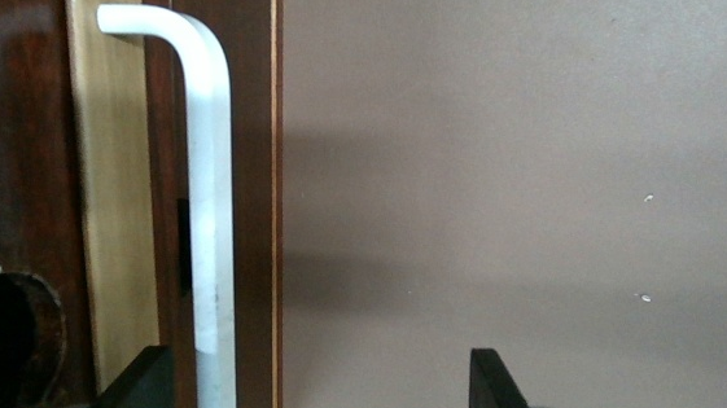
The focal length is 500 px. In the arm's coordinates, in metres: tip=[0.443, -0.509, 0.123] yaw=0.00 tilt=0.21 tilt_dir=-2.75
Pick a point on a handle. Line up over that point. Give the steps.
Handle: at (198, 48)
Where the gripper would land: (380, 254)
Gap right in the image: about -0.023 m
Gap up in the image: about 0.102 m
Image right, in the arm's axes = (cos(yaw), sin(yaw)) = (cos(0.00), sin(0.00)) = (1.000, 0.000)
Image up, in the arm's axes = (-sin(yaw), cos(yaw)) = (0.000, 1.000)
Move = gap right * image right + gap up * image up = -0.023 * (1.000, 0.000) + 0.102 * (0.000, 1.000) = (-0.023, 0.102) m
Goal = tip + move = (0.443, -0.509) + (-0.023, 0.102) = (0.420, -0.407) m
Distance to move = sqrt((-0.023)^2 + 0.102^2) = 0.105 m
Lined up already (within 0.02 m)? 0.105 >= 0.02, so no
